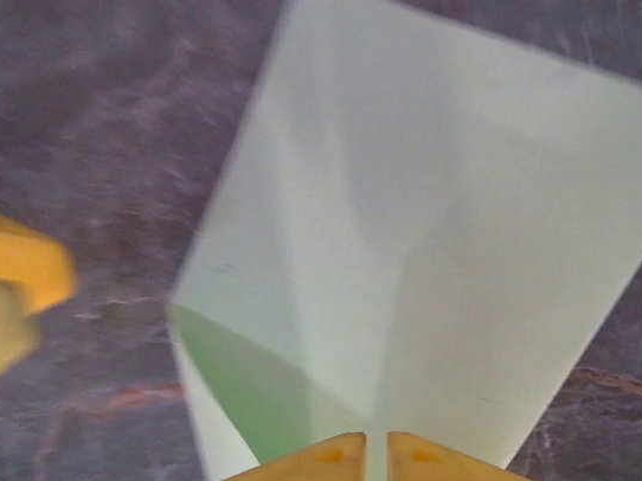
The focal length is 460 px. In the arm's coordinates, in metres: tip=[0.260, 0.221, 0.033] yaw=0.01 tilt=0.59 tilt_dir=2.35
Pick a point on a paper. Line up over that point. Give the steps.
Paper: pixel (444, 196)
Where the gripper would land: (410, 426)
Gap right in the image ≈ 0.009 m
Gap up in the image ≈ 0.053 m
Image right, in the arm's axes = (cos(yaw), sin(yaw)) = (cos(0.01), sin(0.01)) = (1.000, 0.010)
Image up, in the arm's axes = (-sin(yaw), cos(yaw)) = (-0.010, 1.000)
Move = gap right * image right + gap up * image up = 0.009 * (1.000, 0.010) + 0.053 * (-0.010, 1.000) = (0.008, 0.053) m
Goal = tip + move = (0.260, 0.221) + (0.008, 0.053) = (0.268, 0.274) m
Distance to move = sqrt(0.008^2 + 0.053^2) = 0.054 m
Lined up already (within 0.02 m)? 0.054 >= 0.02, so no
